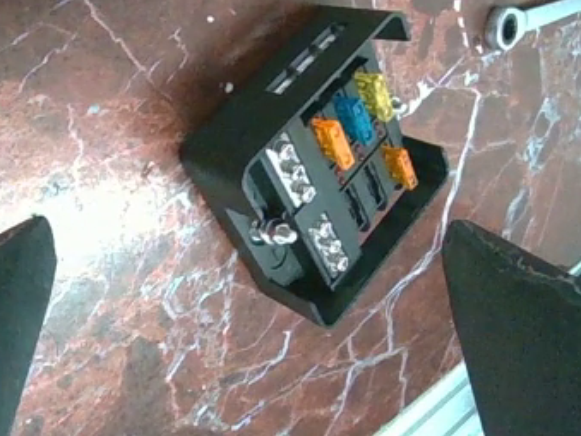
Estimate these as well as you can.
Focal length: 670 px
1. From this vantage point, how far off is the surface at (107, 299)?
21.5 cm
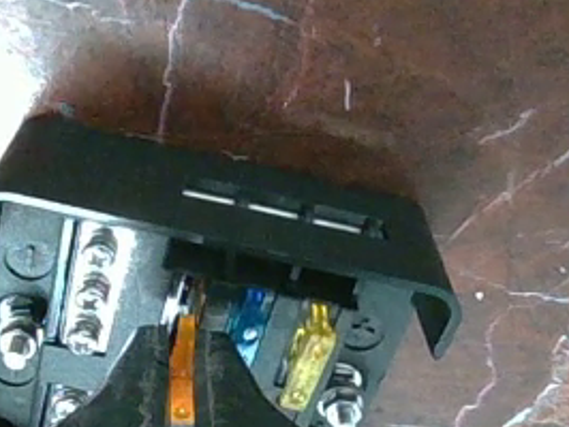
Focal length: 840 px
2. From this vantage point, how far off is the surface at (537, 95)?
16.6 cm
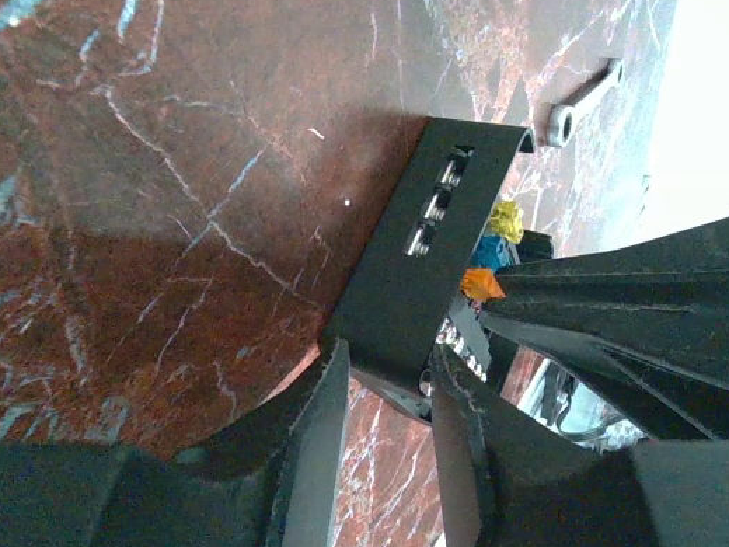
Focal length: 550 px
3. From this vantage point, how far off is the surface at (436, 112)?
18.0 cm
